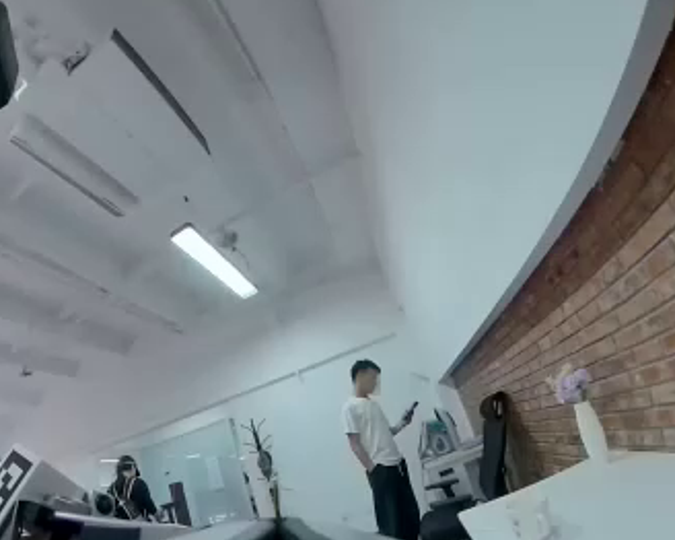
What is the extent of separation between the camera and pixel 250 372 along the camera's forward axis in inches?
146.45

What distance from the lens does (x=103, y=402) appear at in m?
3.841

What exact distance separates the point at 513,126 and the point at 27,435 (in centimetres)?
726.4

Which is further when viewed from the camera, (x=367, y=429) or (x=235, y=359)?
(x=235, y=359)

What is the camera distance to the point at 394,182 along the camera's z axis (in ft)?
6.947

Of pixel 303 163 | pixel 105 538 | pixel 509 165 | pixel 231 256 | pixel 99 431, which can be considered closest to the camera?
pixel 105 538

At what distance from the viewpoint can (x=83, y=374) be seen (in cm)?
397.6

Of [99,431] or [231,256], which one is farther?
[99,431]

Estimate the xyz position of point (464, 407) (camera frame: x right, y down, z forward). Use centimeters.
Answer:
(138.2, 134.6, 299.8)

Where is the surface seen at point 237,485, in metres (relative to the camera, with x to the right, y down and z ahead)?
(-1.199, 2.638, 3.070)

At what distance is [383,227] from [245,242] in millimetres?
1374

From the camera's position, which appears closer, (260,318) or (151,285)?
(151,285)

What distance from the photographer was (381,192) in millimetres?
2543

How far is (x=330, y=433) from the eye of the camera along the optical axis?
3.164 metres

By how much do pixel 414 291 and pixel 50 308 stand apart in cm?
411.5

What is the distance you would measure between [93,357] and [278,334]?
324.8cm

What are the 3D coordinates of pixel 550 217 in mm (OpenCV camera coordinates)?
(566, -167, 810)

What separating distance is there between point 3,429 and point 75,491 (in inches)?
270.84

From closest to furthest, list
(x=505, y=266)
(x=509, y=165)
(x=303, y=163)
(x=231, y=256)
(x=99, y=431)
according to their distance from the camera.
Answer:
(x=509, y=165) < (x=505, y=266) < (x=303, y=163) < (x=231, y=256) < (x=99, y=431)

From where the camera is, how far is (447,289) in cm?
190.8

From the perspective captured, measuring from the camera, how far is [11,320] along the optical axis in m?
2.342

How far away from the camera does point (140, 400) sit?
3.793 meters

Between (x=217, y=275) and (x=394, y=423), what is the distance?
2.409 m
